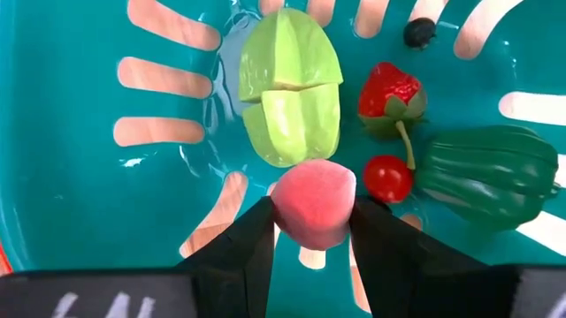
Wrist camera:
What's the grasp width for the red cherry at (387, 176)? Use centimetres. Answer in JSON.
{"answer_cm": 2.4}
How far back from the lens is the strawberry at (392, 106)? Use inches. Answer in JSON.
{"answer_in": 4.9}
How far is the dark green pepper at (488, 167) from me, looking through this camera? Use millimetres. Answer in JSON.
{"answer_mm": 121}
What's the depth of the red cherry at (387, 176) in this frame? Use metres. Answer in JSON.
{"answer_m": 0.143}
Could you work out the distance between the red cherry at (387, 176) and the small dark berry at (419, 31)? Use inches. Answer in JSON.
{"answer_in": 2.9}
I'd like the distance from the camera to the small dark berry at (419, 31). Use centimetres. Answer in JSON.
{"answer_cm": 13.9}
